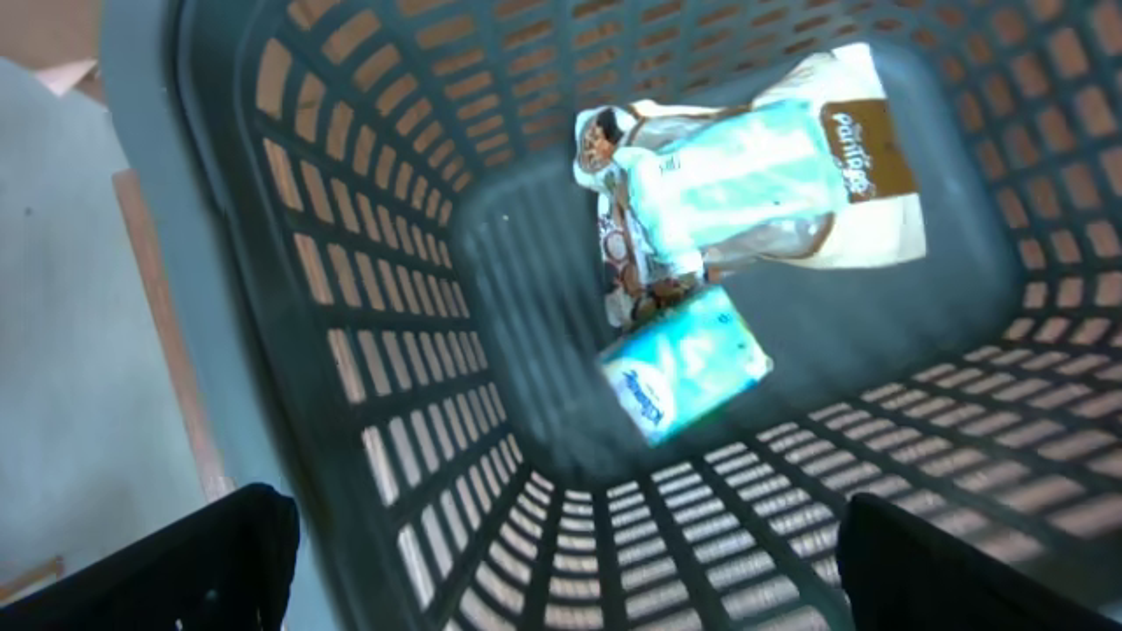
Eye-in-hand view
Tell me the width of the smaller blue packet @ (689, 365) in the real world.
About 5.3 centimetres.

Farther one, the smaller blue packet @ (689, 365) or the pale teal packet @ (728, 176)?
The pale teal packet is further away.

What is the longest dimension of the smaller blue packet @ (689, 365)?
7.5 centimetres, roughly.

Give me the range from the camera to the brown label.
Estimated at 36.9 centimetres.

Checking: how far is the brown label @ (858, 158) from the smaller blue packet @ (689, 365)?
Just about 20.3 centimetres.

